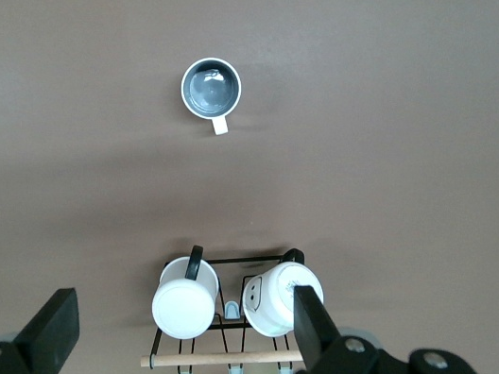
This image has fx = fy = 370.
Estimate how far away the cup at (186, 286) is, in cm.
50.5
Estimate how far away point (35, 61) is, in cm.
59.2
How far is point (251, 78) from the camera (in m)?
0.589
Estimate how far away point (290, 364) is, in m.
0.520
